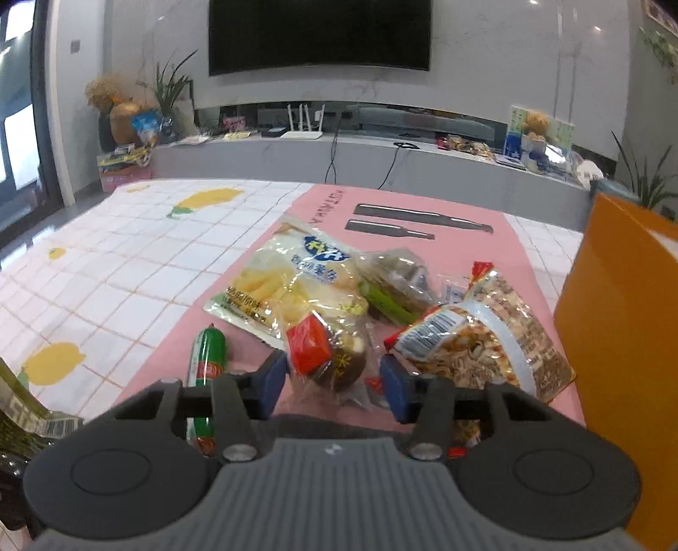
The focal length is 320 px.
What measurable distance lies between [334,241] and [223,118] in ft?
5.937

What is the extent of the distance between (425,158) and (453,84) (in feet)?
1.483

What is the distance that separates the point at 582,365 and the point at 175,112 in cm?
209.9

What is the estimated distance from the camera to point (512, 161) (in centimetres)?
123.9

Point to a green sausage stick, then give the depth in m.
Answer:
(208, 356), 0.159 m

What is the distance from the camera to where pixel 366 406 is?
15.9cm

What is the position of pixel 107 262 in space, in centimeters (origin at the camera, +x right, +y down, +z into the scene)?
(-24.2, -2.4, 27.7)

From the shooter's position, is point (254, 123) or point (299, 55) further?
point (254, 123)

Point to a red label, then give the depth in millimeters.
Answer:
[326, 356], 126 millimeters

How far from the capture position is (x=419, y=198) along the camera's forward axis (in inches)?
16.50

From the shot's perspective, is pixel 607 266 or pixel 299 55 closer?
pixel 607 266

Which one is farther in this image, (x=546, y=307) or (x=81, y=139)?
(x=81, y=139)

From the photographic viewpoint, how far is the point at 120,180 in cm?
150.4

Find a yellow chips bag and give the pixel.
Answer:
(276, 292)

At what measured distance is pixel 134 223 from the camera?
1.171 feet

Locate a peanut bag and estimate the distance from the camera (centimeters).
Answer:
[479, 334], 13.0 centimeters

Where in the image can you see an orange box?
(623,339)

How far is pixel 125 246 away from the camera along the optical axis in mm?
304

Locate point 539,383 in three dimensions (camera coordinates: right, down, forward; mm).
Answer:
(92, 45, 116)

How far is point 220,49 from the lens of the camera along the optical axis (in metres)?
1.275

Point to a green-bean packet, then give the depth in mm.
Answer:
[393, 292], 183 mm

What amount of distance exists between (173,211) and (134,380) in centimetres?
28.5

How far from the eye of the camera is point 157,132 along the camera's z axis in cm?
153.4
